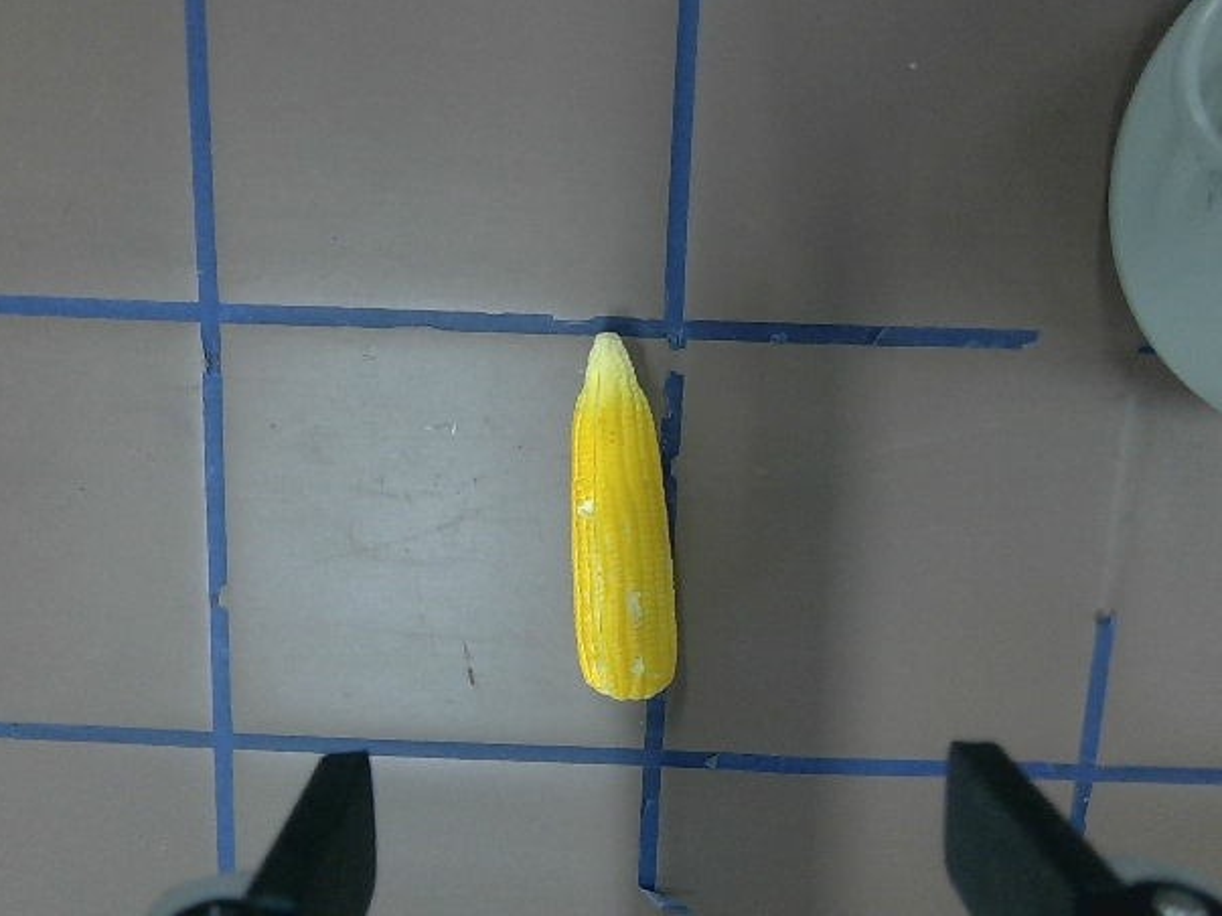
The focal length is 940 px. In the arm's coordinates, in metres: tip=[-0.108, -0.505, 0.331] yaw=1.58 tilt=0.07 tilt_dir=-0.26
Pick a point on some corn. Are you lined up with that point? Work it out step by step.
Corn: pixel (625, 613)
Where the gripper would land: (617, 446)
Gap right in the image ≈ 0.003 m
Gap up in the image ≈ -0.080 m
Image right, in the arm's axes = (cos(yaw), sin(yaw)) = (cos(1.58), sin(1.58)) = (-0.009, 1.000)
Image up, in the arm's axes = (-sin(yaw), cos(yaw)) = (-1.000, -0.009)
Move = gap right × image right + gap up × image up = 0.003 × (-0.009, 1.000) + (-0.080) × (-1.000, -0.009) = (0.080, 0.004) m
Target = tip + move = (-0.108, -0.505) + (0.080, 0.004) = (-0.028, -0.501) m
Length of the move = √(0.080² + 0.004²) = 0.080 m
Lined up (within 0.02 m)? 0.080 ≥ 0.02, so no
